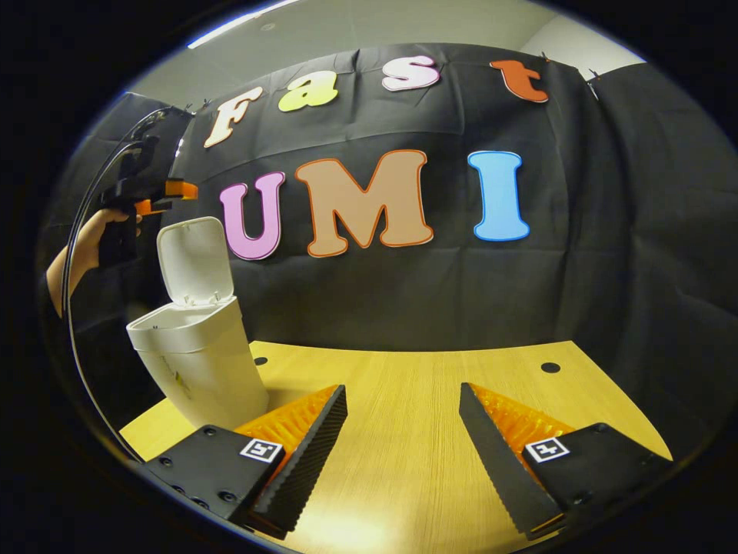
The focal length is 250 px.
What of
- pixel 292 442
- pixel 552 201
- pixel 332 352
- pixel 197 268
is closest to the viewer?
pixel 292 442

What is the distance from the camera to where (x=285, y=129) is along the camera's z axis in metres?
0.69

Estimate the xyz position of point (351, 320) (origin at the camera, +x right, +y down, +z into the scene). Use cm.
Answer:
(-5.6, 15.4, 79.7)

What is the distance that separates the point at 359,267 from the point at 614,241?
0.84m

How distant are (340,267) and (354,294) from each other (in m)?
0.10

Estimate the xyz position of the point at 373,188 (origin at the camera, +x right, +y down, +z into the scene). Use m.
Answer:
(0.007, -0.283, 0.679)

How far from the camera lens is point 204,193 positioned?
81.3 cm

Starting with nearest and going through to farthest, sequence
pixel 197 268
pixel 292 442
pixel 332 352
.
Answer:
pixel 292 442 < pixel 197 268 < pixel 332 352

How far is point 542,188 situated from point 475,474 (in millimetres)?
802

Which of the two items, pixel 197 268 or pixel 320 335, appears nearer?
pixel 197 268

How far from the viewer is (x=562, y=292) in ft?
2.02

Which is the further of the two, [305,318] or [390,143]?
[305,318]

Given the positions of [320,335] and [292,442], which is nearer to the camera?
[292,442]

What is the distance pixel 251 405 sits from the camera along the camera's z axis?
42.2 cm

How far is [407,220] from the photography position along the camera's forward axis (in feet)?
2.24

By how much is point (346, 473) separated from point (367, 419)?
0.17 m

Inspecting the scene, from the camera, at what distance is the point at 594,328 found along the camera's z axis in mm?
601

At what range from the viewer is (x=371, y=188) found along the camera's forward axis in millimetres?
679

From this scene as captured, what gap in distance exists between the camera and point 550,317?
644 mm

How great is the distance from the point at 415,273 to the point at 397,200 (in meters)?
0.24

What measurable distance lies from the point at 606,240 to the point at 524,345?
489 mm

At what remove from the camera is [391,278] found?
2.408ft

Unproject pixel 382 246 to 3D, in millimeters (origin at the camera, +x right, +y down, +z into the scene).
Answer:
(38, -99, 716)
